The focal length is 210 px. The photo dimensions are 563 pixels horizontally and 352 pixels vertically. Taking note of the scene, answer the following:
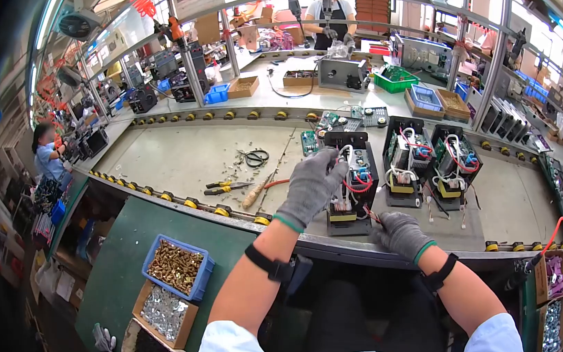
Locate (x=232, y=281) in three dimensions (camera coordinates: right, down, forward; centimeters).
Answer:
(-8.2, 16.3, 29.7)

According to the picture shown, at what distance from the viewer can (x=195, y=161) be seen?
94.2cm

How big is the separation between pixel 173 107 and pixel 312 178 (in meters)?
1.346

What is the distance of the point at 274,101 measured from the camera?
3.346 ft

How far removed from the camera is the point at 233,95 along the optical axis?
1.132 meters

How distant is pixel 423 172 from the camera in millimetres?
487

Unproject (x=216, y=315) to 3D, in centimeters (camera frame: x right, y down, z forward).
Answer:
(-11.0, 21.7, 27.0)

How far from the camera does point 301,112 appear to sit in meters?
0.965

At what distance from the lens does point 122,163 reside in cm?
110.0

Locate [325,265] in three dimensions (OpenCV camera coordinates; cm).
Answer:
(14.2, 29.6, 64.6)

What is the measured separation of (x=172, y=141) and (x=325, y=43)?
55.44 inches

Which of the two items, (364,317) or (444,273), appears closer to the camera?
(444,273)

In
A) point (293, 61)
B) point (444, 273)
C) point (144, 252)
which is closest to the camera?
point (444, 273)

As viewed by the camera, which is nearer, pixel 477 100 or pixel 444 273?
pixel 444 273

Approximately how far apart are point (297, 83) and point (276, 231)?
3.182 ft

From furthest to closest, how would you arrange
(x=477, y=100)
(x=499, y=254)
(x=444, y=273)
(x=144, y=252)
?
(x=477, y=100)
(x=144, y=252)
(x=499, y=254)
(x=444, y=273)

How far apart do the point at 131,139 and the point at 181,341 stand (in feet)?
4.612

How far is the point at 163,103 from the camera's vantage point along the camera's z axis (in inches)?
56.21

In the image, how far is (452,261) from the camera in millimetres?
278

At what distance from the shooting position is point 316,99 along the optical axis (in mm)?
1041

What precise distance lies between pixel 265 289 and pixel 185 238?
15.09 inches

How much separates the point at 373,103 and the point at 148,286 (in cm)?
125.8

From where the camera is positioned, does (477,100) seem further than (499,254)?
Yes
